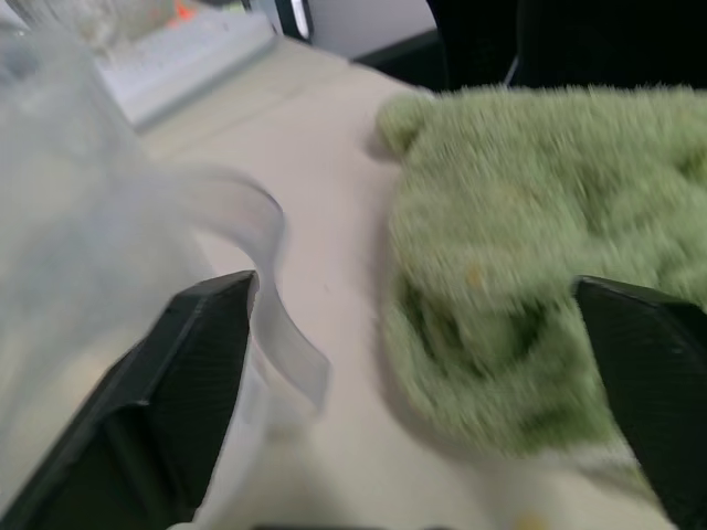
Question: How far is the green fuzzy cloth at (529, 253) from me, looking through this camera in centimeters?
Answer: Approximately 11.8 centimetres.

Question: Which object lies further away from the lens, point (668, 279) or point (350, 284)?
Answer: Point (350, 284).

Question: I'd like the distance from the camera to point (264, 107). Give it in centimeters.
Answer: Approximately 29.4 centimetres.

